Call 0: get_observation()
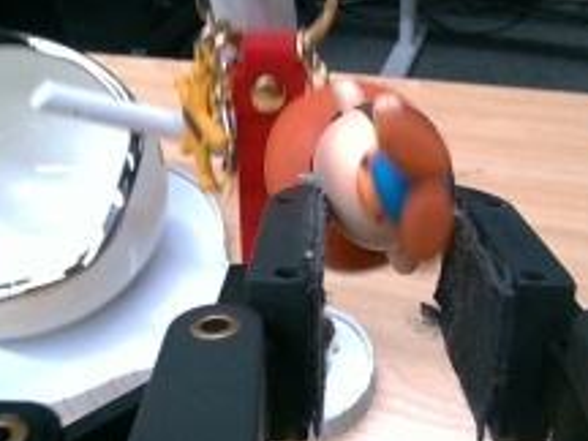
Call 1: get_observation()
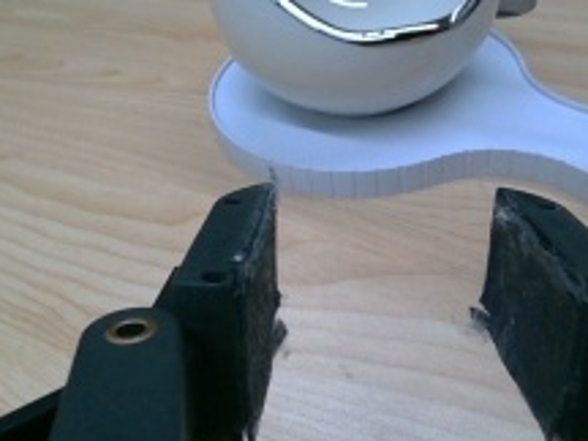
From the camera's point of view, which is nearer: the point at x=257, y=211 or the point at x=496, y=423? The point at x=257, y=211
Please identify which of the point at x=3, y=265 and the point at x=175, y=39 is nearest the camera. The point at x=3, y=265
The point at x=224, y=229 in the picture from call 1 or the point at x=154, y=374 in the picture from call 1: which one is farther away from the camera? The point at x=224, y=229 in the picture from call 1
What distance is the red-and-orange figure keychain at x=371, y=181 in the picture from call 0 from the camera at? Approximately 95 millimetres
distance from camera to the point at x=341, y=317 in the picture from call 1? Approximately 218 millimetres
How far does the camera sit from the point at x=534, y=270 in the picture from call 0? Approximately 75 millimetres
